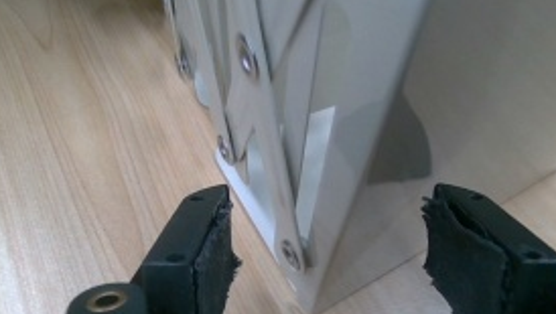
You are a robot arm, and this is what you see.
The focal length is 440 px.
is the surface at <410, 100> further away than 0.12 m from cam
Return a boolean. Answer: false
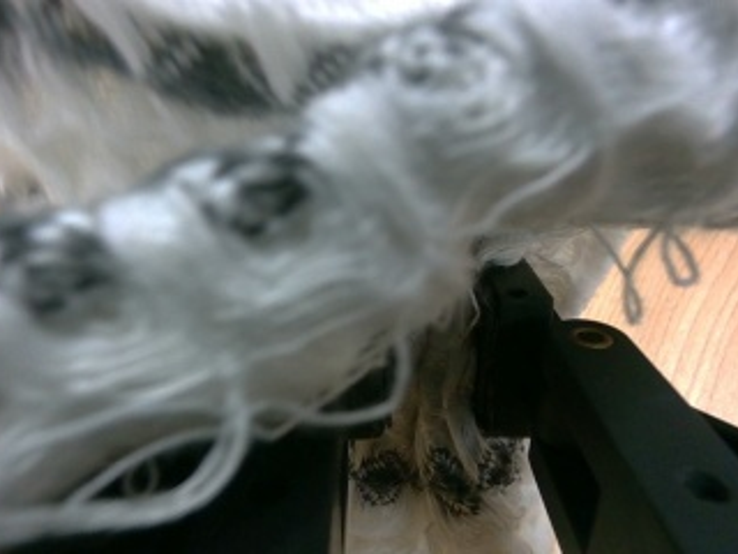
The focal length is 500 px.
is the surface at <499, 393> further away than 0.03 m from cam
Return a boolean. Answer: true
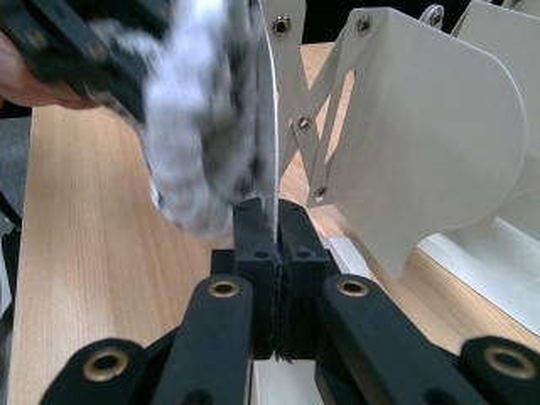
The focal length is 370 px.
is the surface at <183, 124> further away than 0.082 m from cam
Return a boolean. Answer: true
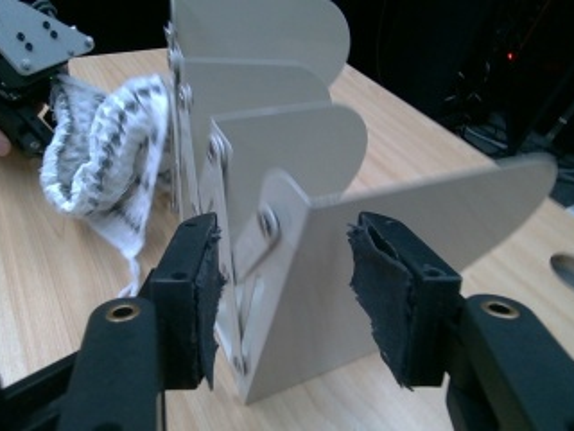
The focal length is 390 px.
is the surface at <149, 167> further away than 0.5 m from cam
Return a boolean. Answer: false
